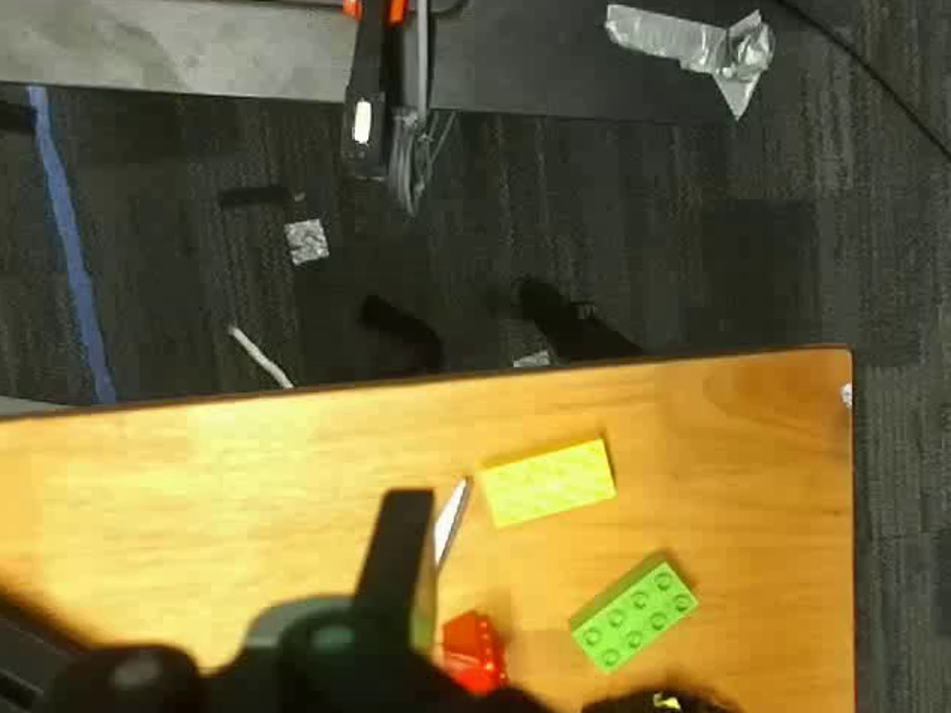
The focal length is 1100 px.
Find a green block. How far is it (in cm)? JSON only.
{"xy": [638, 608], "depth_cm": 58.7}
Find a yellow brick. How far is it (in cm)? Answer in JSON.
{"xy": [539, 486], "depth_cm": 56.7}
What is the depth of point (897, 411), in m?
1.562
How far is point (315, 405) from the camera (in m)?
0.562
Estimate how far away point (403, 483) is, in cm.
57.6
